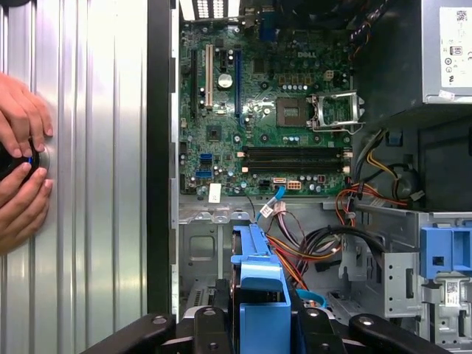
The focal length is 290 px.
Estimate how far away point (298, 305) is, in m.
0.118
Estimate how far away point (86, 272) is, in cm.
42.0
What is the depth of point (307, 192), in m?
0.415
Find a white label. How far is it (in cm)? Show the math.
Pixel: (215, 187)
Endpoints: (214, 184), (214, 202)
Size in pixels = 202 - 184 = 18 px
Actual size: about 2.3 cm
Distance from the camera = focal length * actual size / size in pixels = 290 * 2.3 / 18 = 37.1 cm
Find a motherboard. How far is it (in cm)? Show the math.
Pixel: (251, 84)
Endpoints: (265, 33), (265, 194)
Size in pixels = 194 - 33 = 161 px
Actual size: about 22.8 cm
Distance from the camera = focal length * actual size / size in pixels = 290 * 22.8 / 161 = 41.1 cm
